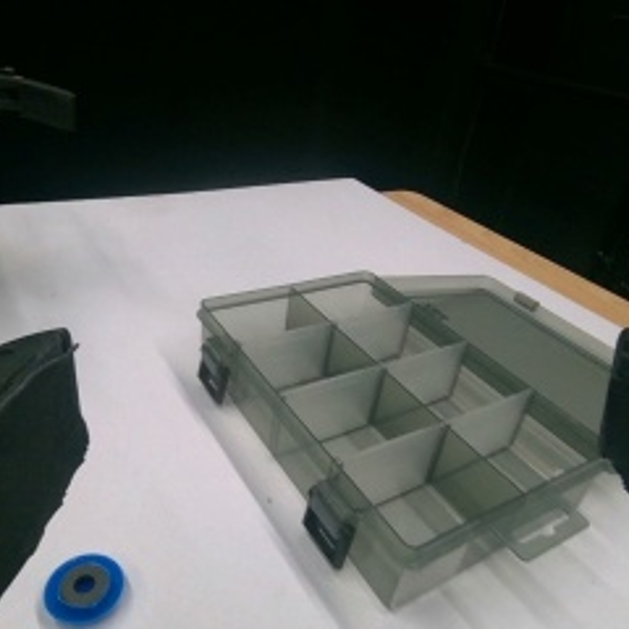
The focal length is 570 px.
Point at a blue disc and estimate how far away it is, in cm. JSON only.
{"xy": [85, 583], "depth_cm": 22.2}
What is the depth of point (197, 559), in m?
0.241
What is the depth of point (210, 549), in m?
0.245
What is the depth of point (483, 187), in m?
1.556
